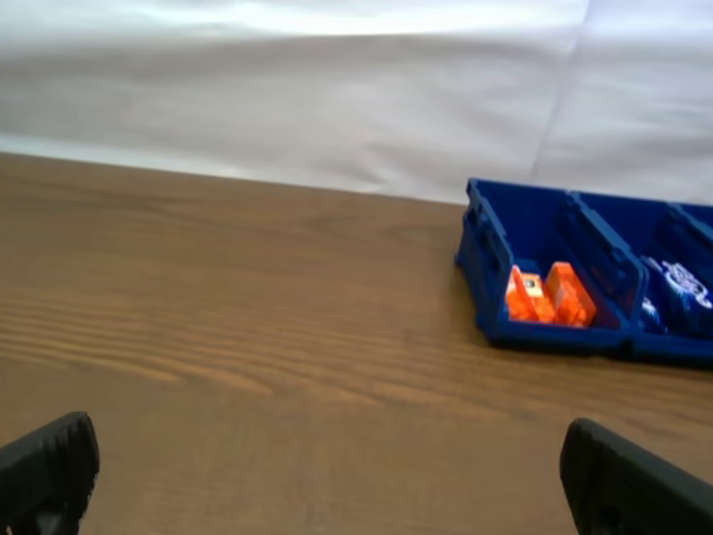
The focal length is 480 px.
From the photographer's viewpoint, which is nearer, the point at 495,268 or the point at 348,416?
the point at 348,416

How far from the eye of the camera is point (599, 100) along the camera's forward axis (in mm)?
543

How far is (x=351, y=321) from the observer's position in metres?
0.391

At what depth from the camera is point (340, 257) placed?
1.561 ft

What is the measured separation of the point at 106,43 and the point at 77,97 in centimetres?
7.7

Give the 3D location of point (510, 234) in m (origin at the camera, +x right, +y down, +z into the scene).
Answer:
(0.152, -0.033, 0.493)

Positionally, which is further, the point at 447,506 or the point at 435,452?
the point at 435,452

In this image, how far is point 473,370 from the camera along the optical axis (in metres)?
0.362

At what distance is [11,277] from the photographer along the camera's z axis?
1.246 ft

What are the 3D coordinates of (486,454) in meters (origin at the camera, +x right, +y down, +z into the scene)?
(0.079, 0.114, 0.300)

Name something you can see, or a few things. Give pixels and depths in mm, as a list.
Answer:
- tray (566, 330): 367 mm
- orange candies (545, 294): 427 mm
- white backdrop (302, 75): 526 mm

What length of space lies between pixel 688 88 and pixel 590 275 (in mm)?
287

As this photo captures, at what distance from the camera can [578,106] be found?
0.546 metres

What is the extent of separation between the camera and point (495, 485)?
11.11 inches

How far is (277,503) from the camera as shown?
253 mm

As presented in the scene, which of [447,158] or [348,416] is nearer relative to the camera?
[348,416]

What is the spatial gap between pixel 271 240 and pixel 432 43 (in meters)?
0.265

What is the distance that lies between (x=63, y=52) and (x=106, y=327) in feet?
1.198
